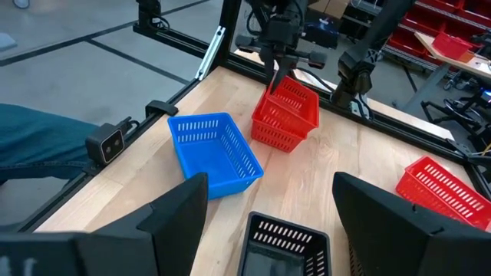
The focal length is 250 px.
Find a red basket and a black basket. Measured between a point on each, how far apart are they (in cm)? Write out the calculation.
Red basket: at (453, 47), depth: about 188.4 cm
Black basket: at (285, 248), depth: about 34.8 cm
Difference across the image: about 174.8 cm
Depth difference = 188.4 - 34.8 = 153.6 cm
Distance = sqrt(difference across the image^2 + depth difference^2) = sqrt(174.8^2 + 153.6^2) = 232.7 cm
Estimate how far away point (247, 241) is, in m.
0.309
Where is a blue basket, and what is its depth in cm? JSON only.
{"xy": [213, 152], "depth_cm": 45.6}
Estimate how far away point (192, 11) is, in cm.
317.7
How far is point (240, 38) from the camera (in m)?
0.490
